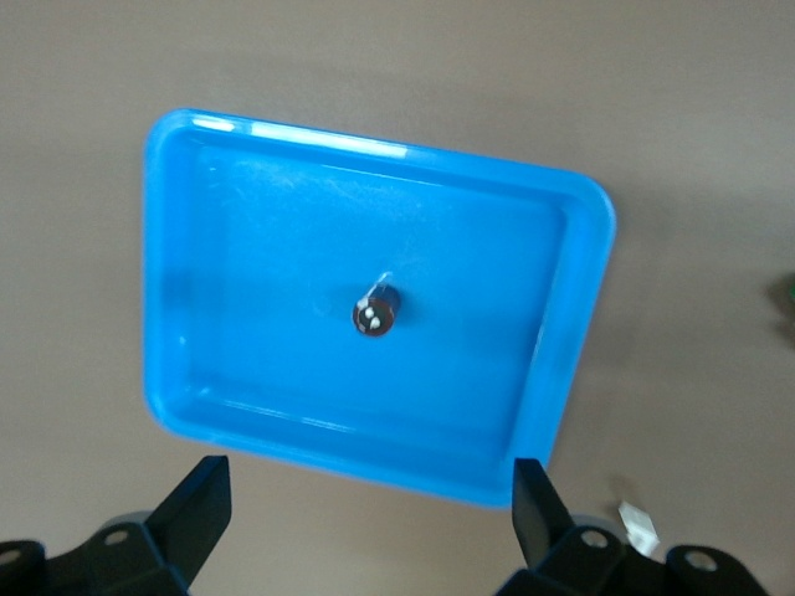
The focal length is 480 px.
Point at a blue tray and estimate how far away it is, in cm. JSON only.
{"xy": [275, 222], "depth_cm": 37.5}
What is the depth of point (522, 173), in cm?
31.9
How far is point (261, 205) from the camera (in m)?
0.372
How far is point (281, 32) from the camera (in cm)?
33.6
